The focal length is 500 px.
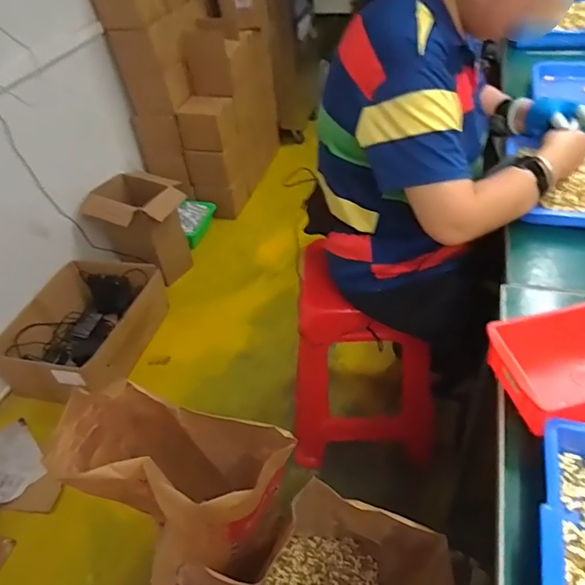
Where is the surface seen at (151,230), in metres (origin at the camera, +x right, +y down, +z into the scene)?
(-0.507, -0.218, 1.878)

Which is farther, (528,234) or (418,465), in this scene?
(418,465)

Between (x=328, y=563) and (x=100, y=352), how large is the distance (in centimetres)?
98.2

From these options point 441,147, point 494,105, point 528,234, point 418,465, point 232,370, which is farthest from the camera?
point 232,370

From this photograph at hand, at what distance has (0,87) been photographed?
1.60 meters

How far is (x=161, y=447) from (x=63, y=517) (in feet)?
1.92

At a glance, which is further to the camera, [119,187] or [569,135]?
[119,187]

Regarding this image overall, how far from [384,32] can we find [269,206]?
1.76 meters

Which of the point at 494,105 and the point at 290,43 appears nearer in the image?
the point at 494,105

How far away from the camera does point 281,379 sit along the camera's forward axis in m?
1.75

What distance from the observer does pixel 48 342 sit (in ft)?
6.04

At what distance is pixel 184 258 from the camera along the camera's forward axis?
2140 millimetres

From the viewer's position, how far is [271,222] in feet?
7.99

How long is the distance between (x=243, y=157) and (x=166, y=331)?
1021mm

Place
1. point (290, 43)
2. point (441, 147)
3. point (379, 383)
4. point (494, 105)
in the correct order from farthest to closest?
point (290, 43)
point (379, 383)
point (494, 105)
point (441, 147)

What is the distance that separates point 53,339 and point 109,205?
59.1 centimetres

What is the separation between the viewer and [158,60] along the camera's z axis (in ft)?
7.04

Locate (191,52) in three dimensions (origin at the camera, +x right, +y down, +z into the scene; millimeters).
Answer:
(-413, -979, 2206)

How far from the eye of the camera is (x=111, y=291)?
1975mm

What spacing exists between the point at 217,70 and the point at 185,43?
195 mm

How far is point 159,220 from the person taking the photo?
73.86 inches

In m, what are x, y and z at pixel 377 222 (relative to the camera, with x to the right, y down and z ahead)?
(0.159, -0.127, 0.944)

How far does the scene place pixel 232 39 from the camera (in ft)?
7.88
